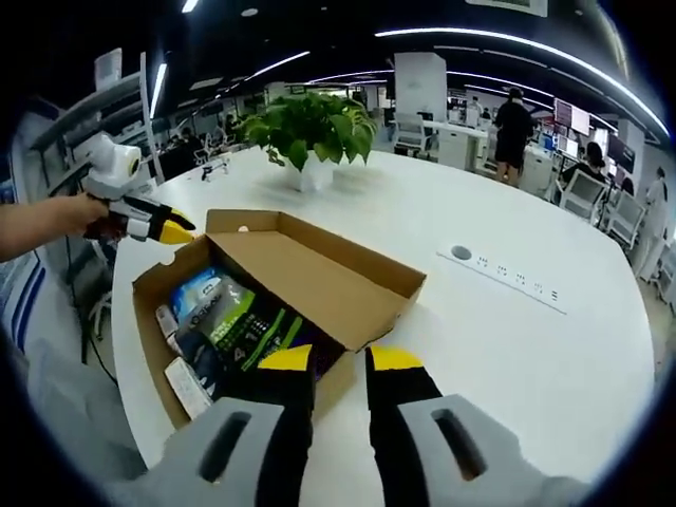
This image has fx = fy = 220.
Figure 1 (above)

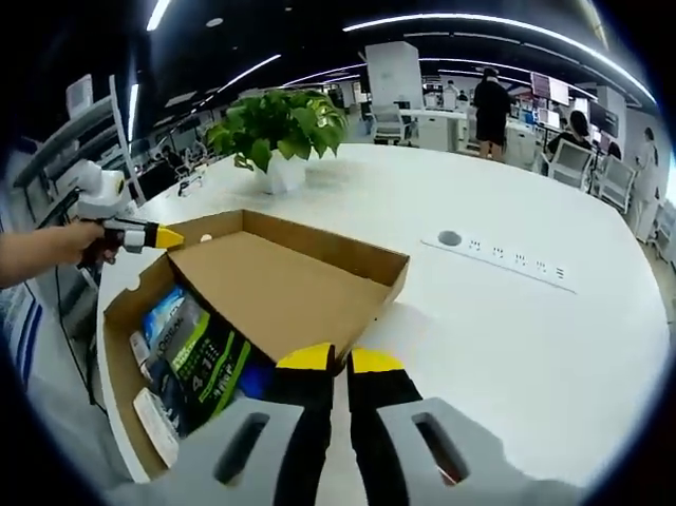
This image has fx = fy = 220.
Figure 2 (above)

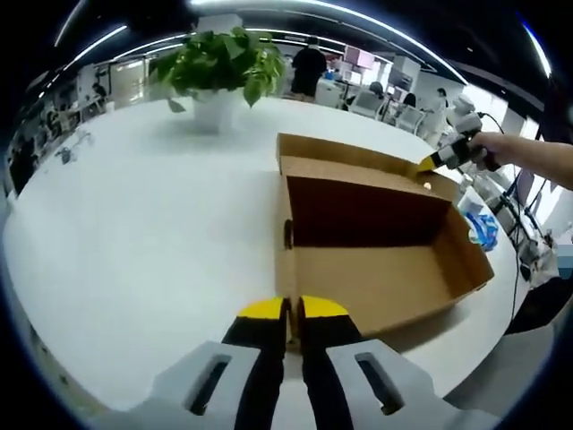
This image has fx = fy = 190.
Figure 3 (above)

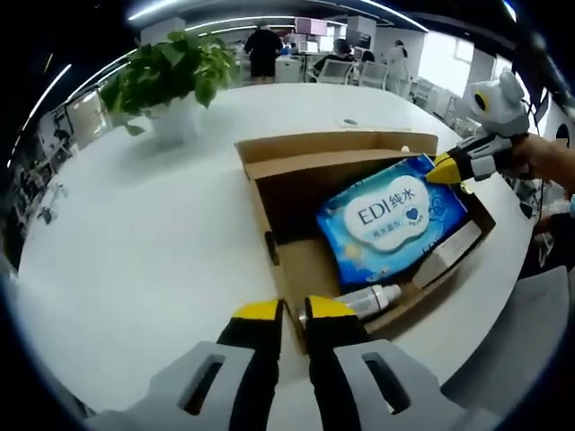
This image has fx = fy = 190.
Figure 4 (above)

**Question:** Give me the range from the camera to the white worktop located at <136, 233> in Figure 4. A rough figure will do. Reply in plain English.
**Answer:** The white worktop located at <136, 233> in Figure 4 has a depth from the camera of 232 mm.

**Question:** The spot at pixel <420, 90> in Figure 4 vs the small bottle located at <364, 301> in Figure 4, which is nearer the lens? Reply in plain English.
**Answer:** Depth-wise, of the spot at pixel <420, 90> in Figure 4 and the small bottle located at <364, 301> in Figure 4, the nearer is the small bottle located at <364, 301> in Figure 4.

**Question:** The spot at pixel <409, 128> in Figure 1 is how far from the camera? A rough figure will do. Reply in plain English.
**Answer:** Seen from the camera, the spot at pixel <409, 128> in Figure 1 lies at a depth of 2749 mm.

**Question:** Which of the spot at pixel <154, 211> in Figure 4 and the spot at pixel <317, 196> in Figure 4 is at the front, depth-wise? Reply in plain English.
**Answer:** In the comparison between the spot at pixel <154, 211> in Figure 4 and the spot at pixel <317, 196> in Figure 4, the closer to the camera is the spot at pixel <317, 196> in Figure 4.

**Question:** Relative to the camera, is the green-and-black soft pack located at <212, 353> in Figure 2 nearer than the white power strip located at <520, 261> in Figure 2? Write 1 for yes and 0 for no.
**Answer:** 1

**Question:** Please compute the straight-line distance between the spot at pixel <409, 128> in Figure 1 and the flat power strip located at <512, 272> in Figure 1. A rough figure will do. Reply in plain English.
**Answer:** Taking depth into account, the spot at pixel <409, 128> in Figure 1 and the flat power strip located at <512, 272> in Figure 1 are 3104 mm apart.

